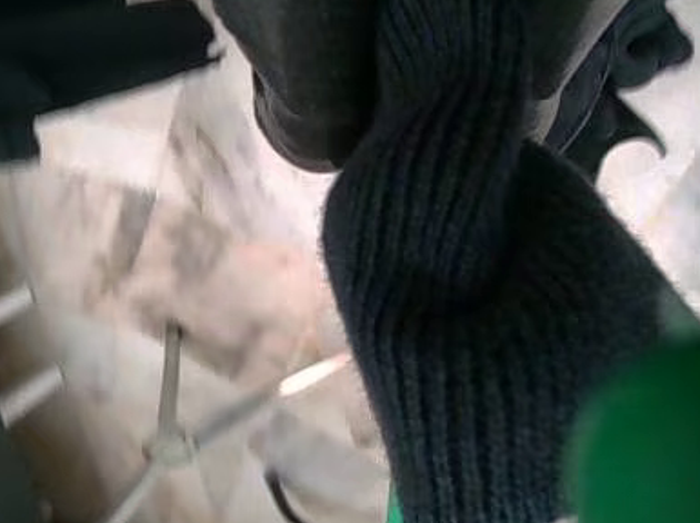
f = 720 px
Question: If I'm looking through this camera, how far away is the spot at (530, 449)? I need it in inches.
Answer: The spot at (530, 449) sits about 2.5 inches away.

Question: The spot at (124, 229) and the spot at (559, 255): which one is nearer to the camera?
Answer: The nearer one is the spot at (559, 255).

Question: Estimate the distance between the camera and the spot at (679, 362). I need it in inches.
Answer: The spot at (679, 362) sits about 2.4 inches away.

Question: Tell me how far into the scene the spot at (175, 164) sits, measured from the camera. I need it in inches.
Answer: Looks like 42.1 inches.

Question: Let me know the depth of the spot at (157, 251). I need it in inches.
Answer: Somewhere near 45.5 inches.

Question: How far back from the lens is the spot at (506, 353)? I need it in inches.
Answer: Around 2.4 inches.

